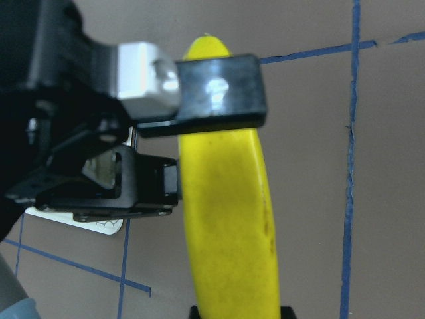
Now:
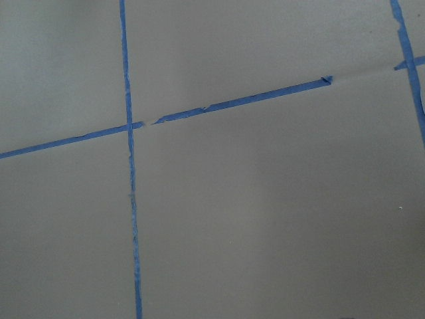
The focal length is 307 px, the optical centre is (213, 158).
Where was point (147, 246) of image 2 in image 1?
[366, 186]
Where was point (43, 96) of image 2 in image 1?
[239, 10]
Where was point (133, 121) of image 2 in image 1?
[362, 39]
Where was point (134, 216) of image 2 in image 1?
[351, 150]
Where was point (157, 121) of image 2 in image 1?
[398, 40]
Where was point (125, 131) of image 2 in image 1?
[349, 51]
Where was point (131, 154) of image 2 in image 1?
[354, 78]
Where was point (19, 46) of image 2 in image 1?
out of view
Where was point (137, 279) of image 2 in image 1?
[347, 220]
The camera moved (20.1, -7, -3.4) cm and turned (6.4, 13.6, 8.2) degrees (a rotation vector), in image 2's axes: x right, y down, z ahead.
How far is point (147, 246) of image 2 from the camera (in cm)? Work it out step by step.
Same point in image 1: (366, 186)
Lens distortion: small
With the camera's turn undone = (366, 186) rotated by (-6.4, -13.6, -8.2) degrees = (289, 202)
Shift in x = 289 - 147 = 142 px
Pixels from centre = 289 - 213 = 76 px
Depth = (focal length * move right - pixels from centre * move ahead) / shift = (307 * 20.1 - 76 * (-3.4)) / 142 = (6170.7 - (-258.4)) / 142 = 6429.1 / 142 = 45.3 cm
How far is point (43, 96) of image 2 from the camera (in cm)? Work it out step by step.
Same point in image 1: (239, 10)
Lens distortion: small
With the camera's turn undone = (239, 10) rotated by (-6.4, -13.6, -8.2) degrees = (148, 51)
Shift in x = 148 - 43 = 105 px
Pixels from centre = 148 - 213 = -65 px
Depth = (focal length * move right - pixels from centre * move ahead) / shift = (307 * 20.1 - (-65) * (-3.4)) / 105 = (6170.7 - 221) / 105 = 5949.7 / 105 = 56.7 cm
